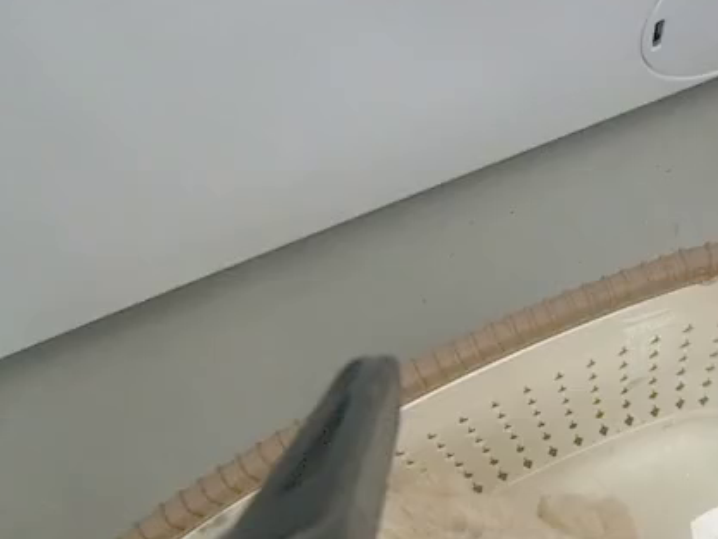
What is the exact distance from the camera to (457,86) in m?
0.35

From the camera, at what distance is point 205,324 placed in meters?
0.47

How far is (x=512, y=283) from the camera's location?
43.1 centimetres

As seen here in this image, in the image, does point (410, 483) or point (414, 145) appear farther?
point (414, 145)

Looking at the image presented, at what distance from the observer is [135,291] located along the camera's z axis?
17.28 inches

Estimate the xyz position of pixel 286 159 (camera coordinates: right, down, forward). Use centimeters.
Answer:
(-2.8, -4.4, 36.9)

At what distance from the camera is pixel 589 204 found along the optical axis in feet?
1.43

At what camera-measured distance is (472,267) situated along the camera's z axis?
440 millimetres

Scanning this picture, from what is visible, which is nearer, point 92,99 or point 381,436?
point 381,436

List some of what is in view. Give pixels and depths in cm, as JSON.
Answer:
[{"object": "basket", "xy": [696, 267], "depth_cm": 24.8}]

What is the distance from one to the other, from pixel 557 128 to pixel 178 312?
21.7 cm

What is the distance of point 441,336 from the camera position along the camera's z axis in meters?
0.43

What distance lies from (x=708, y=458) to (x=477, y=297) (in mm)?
142

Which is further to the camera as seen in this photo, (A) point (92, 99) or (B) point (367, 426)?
(A) point (92, 99)

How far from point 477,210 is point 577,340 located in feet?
0.61

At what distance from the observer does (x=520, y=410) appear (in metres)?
0.30

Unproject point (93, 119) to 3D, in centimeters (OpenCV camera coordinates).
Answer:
(-8.6, -4.9, 31.8)

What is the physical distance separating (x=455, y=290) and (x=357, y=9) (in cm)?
17.8
